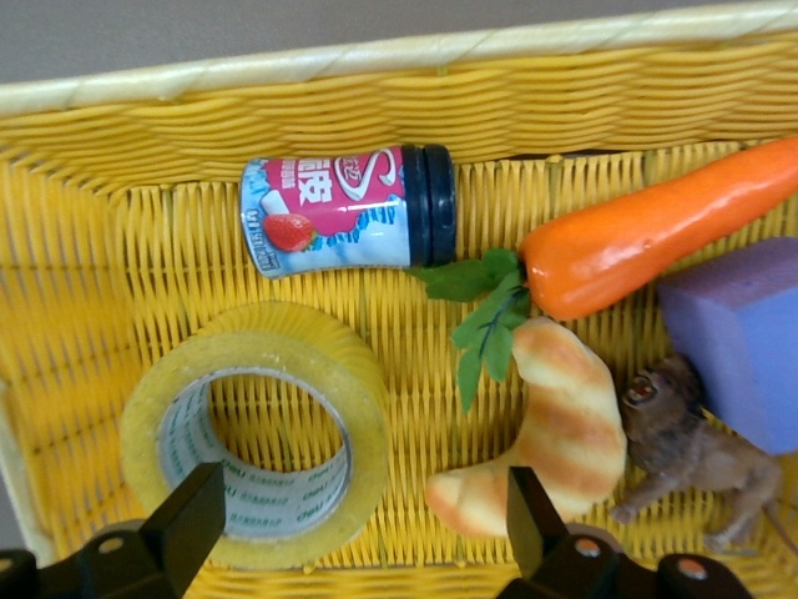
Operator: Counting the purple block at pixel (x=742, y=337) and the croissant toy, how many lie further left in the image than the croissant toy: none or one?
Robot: none
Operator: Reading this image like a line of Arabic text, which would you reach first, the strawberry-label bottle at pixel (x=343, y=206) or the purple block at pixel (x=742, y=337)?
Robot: the purple block
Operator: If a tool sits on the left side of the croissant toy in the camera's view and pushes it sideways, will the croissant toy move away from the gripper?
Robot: yes
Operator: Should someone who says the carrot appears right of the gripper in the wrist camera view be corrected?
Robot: no
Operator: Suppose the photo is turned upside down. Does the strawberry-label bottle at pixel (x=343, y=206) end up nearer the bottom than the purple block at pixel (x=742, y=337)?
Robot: yes
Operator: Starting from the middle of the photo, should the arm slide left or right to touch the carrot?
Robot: right
